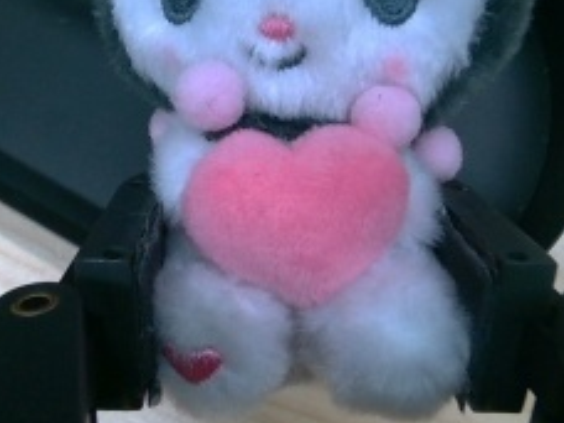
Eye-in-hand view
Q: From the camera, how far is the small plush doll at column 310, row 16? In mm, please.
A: The camera is 69 millimeters from the small plush doll at column 310, row 16.
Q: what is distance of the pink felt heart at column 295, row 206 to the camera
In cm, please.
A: The depth is 6.3 centimeters.
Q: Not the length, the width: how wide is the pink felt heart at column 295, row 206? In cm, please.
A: It measures about 2.5 centimeters.
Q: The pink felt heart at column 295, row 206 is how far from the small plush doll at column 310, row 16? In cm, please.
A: Best guess: 2.5 centimeters.
